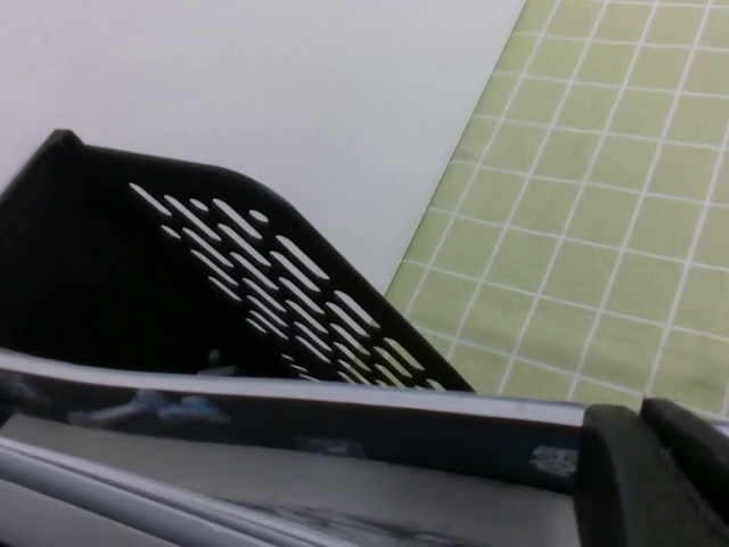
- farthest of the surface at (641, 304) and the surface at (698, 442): the surface at (641, 304)
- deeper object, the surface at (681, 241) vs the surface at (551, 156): the surface at (551, 156)
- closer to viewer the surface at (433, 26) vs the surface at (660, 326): the surface at (660, 326)
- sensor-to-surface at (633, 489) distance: 0.081 m
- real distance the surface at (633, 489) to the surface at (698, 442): 0.021 m
